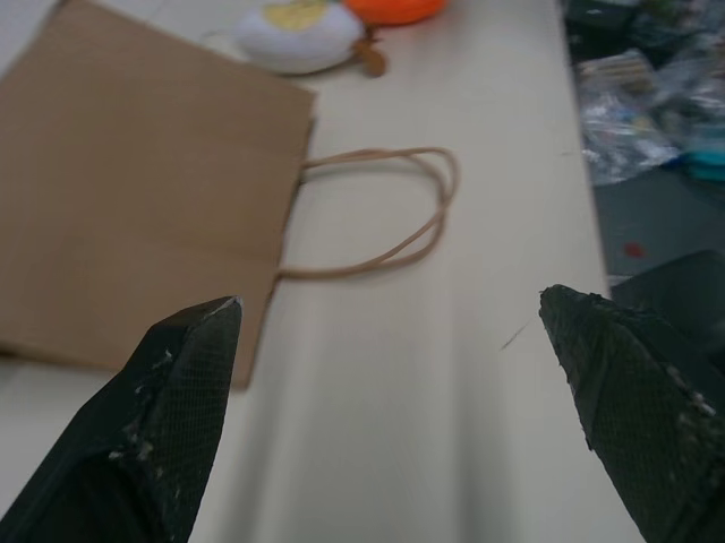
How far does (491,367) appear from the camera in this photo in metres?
0.202

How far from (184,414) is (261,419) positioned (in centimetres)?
14.0

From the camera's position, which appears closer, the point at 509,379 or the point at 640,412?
the point at 640,412

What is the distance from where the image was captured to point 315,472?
0.185 m

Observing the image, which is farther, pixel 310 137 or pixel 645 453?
pixel 310 137

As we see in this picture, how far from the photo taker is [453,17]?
376mm

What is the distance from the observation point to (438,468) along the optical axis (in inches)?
7.12

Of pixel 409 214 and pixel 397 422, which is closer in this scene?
pixel 397 422

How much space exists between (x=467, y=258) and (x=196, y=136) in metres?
0.165

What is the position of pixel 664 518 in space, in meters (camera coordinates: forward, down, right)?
(0.065, 0.036, 0.045)

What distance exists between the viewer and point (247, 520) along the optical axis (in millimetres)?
178

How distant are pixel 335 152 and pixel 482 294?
0.140m

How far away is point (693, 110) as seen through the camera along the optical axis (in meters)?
1.052

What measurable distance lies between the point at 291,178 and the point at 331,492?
0.173 meters

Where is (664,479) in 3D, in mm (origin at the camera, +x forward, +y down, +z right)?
(65, 30, 44)

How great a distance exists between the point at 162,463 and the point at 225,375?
30 millimetres

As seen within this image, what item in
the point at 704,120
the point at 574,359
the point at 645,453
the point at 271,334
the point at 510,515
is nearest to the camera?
the point at 645,453

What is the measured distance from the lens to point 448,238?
24.5 cm

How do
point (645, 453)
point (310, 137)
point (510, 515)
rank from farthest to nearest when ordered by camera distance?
point (310, 137)
point (510, 515)
point (645, 453)

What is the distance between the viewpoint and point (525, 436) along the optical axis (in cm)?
18.4

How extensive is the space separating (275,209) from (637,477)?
216 mm

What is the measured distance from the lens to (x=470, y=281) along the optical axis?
0.228m

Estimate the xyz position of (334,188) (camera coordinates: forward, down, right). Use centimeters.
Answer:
(27.7, -5.4, -1.6)
